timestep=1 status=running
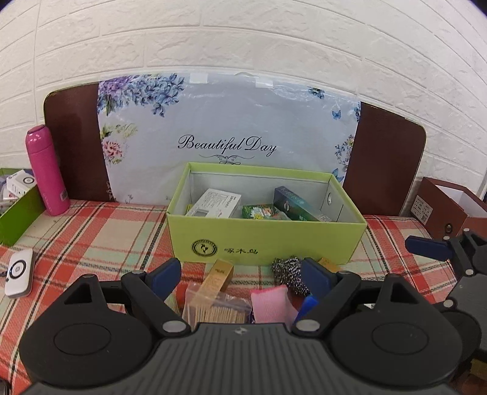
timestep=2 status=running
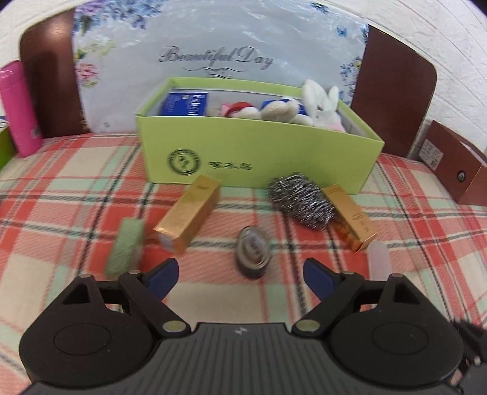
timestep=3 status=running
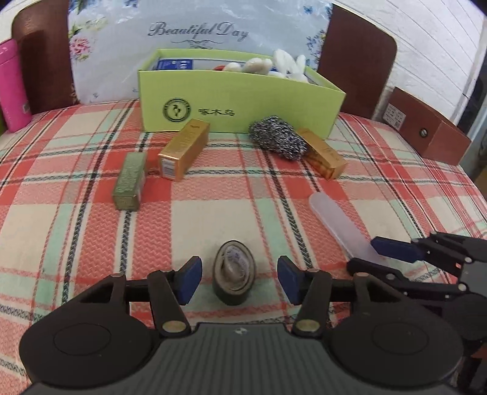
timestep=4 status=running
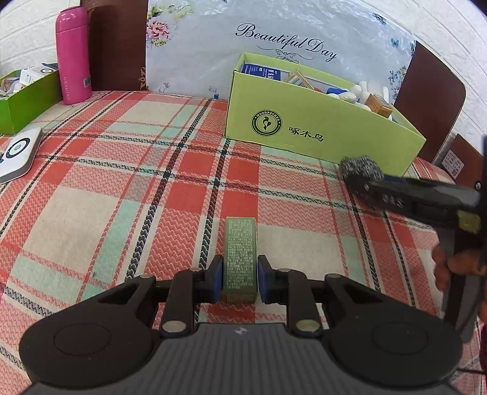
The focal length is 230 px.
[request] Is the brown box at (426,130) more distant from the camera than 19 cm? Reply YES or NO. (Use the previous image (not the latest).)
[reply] YES
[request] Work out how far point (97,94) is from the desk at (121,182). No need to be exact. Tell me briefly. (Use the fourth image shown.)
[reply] About 30 cm.
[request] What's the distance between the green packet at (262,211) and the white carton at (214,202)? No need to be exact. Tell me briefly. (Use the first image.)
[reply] Around 9 cm.
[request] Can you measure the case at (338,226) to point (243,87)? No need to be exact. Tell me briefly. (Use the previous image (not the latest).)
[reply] Somewhere around 20 cm.
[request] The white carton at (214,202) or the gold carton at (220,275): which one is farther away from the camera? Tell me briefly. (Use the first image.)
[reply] Farther: the white carton
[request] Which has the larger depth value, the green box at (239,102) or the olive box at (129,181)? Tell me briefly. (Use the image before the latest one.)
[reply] The green box, I'd say.
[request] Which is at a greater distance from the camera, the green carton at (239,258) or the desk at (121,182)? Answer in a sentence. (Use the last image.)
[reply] That's the desk.
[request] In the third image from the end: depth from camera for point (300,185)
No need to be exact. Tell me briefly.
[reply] Estimated at 22 cm.
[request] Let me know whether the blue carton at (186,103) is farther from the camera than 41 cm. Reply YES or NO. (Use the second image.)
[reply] NO
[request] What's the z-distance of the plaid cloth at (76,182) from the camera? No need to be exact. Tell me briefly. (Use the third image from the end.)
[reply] 24 cm or so.
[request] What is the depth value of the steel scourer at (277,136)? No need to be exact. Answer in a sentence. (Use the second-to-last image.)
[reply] That's 26 cm.
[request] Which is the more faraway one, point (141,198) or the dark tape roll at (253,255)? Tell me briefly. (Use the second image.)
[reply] point (141,198)
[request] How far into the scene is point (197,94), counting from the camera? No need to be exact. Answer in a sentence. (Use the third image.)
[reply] I'd say 25 cm.
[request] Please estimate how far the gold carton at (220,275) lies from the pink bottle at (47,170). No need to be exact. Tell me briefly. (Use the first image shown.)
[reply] About 40 cm, straight-line.
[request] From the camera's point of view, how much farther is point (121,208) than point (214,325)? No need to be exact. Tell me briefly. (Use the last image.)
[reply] Close to 12 cm.
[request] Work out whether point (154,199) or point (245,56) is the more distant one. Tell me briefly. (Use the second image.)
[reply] Looks like point (245,56).
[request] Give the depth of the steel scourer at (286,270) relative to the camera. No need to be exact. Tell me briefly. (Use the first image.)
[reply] 29 cm.
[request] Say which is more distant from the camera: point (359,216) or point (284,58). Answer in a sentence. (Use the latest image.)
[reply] That would be point (284,58).
